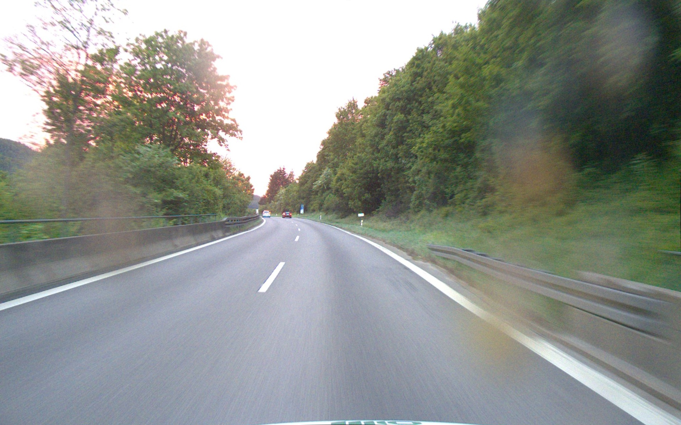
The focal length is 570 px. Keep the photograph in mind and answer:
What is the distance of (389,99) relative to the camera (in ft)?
184

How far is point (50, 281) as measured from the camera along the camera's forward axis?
1100cm

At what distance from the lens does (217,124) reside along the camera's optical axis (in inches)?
1694

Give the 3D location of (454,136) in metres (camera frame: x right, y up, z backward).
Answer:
(6.49, 4.16, -34.30)

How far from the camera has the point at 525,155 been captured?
1100 inches

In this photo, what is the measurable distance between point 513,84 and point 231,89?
2666cm

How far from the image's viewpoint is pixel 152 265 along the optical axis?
51.8 feet

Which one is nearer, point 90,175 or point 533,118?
point 533,118

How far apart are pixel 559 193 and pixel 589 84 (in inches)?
248

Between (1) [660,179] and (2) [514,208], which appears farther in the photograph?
(2) [514,208]

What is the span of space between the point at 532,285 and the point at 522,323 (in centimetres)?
57

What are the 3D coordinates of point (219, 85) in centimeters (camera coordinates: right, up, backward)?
(-1056, 983, -4761)

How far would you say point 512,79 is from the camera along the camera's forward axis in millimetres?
28562

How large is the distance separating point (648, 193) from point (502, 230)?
218 inches

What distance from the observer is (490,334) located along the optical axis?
748 centimetres

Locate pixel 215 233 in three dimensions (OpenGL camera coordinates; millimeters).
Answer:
(-6713, -1219, -29525)

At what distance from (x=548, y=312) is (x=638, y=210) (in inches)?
467

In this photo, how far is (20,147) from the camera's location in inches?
1188

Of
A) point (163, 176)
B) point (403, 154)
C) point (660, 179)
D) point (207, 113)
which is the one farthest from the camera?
point (403, 154)

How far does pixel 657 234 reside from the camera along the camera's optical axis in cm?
1511

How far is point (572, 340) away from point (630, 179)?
17348 mm

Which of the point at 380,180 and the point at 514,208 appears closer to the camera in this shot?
the point at 514,208

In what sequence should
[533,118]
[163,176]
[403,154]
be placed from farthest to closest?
[403,154] > [163,176] > [533,118]
